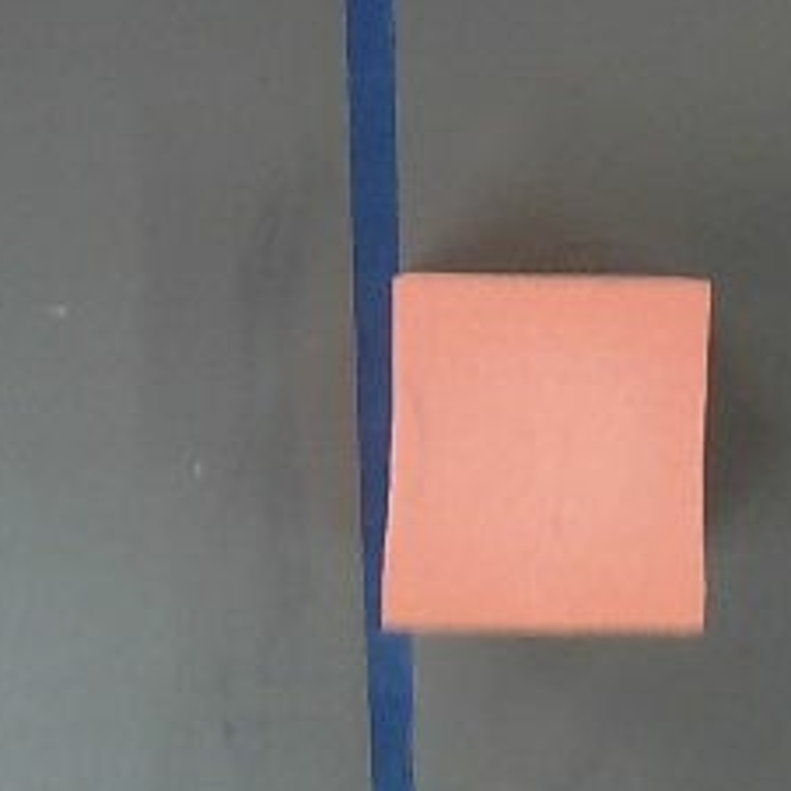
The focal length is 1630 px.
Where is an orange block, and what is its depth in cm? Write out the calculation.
Pixel: (544, 505)
Opposite edges: (545, 632), (549, 278)
Apparent size = √((549 - 545)² + (632 - 278)²) = 354 px
Actual size ≈ 6.4 cm
Distance from the camera = focal length · actual size / apparent size = 1630 · 6.4 / 354 = 29.5 cm
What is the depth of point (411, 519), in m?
0.294
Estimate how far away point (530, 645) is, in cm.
35.7
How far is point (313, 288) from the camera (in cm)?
34.6
